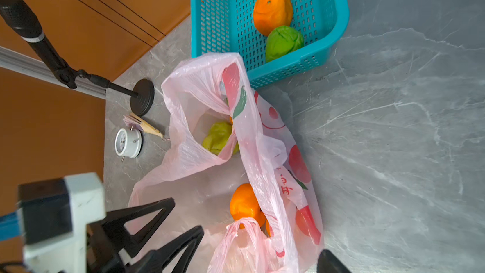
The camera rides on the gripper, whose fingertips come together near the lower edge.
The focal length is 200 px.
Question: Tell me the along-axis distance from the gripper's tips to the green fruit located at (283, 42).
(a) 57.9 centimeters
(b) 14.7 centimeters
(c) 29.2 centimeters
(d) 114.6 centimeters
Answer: (c)

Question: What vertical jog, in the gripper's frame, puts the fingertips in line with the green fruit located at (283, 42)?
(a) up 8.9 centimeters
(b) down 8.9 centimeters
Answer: (a)

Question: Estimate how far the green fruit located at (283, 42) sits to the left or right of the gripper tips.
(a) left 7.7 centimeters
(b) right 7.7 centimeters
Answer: (b)

